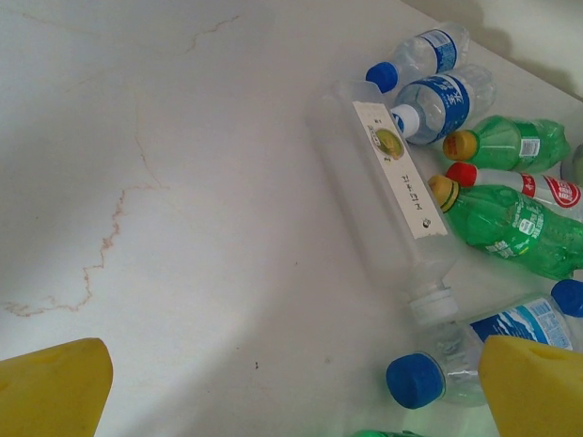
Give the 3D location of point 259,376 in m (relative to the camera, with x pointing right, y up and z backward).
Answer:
(-0.020, -0.098, -0.229)

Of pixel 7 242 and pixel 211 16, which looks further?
pixel 211 16

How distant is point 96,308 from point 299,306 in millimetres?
129

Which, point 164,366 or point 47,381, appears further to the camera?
point 164,366

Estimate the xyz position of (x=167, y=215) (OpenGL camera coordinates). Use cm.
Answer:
(-8.6, 0.2, -25.7)

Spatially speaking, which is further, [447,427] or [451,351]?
[447,427]

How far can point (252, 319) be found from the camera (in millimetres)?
245

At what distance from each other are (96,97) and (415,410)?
328mm

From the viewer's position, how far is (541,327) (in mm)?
263

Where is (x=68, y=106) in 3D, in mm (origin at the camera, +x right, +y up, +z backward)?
(-164, 82, -267)

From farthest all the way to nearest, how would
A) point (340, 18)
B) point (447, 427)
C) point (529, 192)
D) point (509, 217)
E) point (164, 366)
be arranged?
point (340, 18), point (529, 192), point (509, 217), point (447, 427), point (164, 366)

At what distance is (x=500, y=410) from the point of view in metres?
0.09

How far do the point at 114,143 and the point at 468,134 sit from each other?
32.0 centimetres

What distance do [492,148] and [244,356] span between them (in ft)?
1.02

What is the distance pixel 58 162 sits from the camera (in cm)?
24.6

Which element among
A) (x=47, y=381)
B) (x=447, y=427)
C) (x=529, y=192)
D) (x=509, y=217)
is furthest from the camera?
(x=529, y=192)

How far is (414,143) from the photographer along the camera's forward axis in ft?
1.25

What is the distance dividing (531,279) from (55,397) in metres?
0.41

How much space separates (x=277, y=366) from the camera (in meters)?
0.24

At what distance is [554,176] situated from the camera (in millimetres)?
477

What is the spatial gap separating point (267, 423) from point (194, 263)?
0.358ft

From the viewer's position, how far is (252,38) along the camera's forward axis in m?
0.38

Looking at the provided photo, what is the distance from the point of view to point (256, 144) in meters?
0.32
